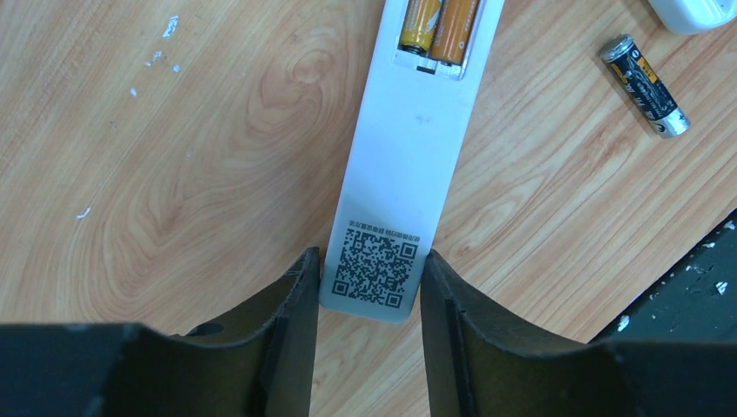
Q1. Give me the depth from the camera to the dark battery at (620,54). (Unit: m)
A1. Maybe 0.130 meters.

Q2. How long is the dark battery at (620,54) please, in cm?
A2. Probably 4.3 centimeters.

